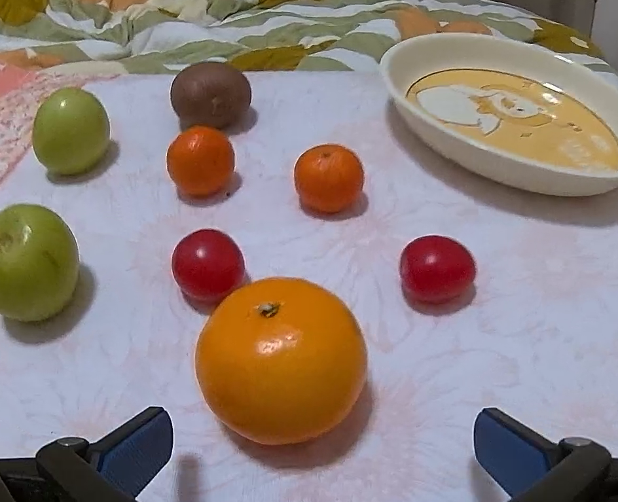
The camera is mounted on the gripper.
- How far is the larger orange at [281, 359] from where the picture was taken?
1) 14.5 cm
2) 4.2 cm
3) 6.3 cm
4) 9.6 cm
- 1) 14.5 cm
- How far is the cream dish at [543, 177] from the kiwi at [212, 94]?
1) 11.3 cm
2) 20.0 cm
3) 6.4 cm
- 2) 20.0 cm
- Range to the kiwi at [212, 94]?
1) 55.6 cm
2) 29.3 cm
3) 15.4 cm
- 2) 29.3 cm
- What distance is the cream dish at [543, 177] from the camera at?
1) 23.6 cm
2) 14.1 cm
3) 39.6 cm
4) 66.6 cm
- 1) 23.6 cm
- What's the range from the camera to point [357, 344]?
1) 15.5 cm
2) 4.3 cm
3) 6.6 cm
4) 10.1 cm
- 1) 15.5 cm
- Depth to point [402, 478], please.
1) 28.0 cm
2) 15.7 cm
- 2) 15.7 cm
